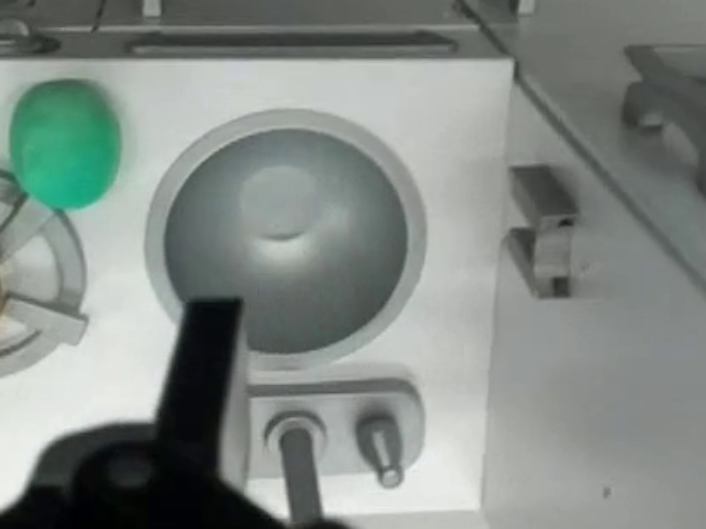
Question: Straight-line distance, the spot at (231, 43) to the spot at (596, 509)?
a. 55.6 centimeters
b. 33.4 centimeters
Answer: b

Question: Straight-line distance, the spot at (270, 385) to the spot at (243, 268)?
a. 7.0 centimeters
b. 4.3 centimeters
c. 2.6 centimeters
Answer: a

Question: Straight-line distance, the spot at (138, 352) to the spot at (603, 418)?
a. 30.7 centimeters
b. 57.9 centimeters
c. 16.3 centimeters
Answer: a

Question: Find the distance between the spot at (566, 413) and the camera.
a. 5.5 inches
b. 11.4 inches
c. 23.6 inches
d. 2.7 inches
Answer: c

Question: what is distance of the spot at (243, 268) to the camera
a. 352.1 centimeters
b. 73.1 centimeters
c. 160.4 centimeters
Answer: b

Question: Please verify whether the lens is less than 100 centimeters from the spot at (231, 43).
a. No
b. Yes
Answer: b

